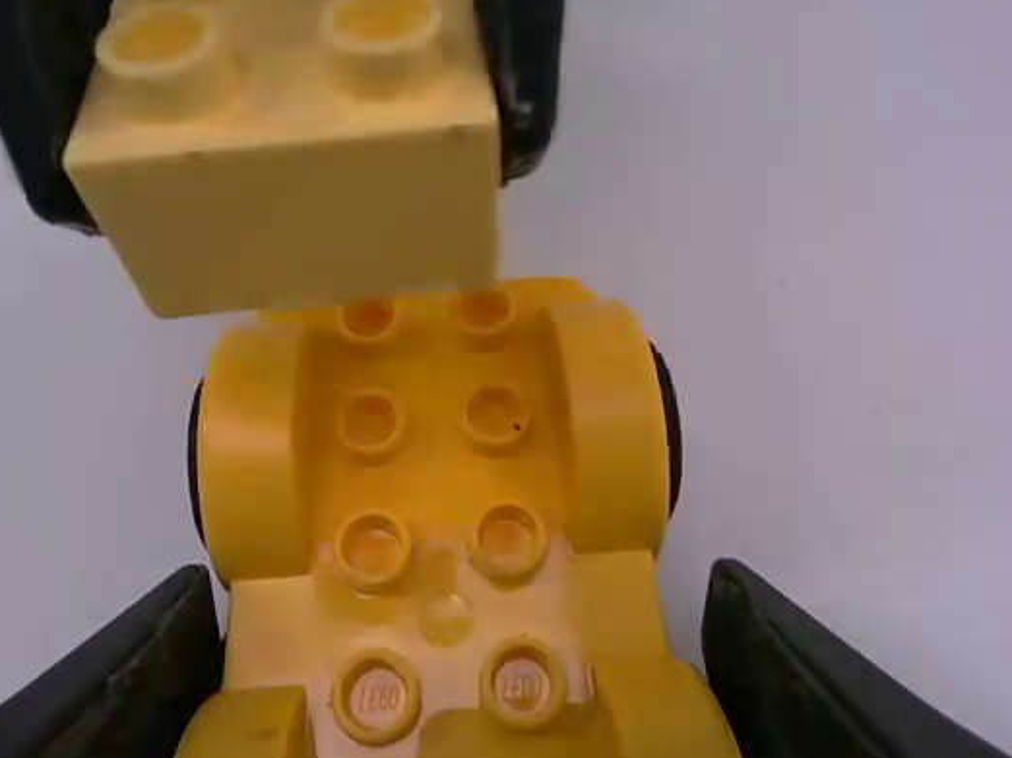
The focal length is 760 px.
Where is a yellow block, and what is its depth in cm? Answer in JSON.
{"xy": [287, 136], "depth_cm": 5.9}
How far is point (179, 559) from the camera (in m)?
0.123
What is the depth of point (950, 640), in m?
0.109
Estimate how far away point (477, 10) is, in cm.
6.3
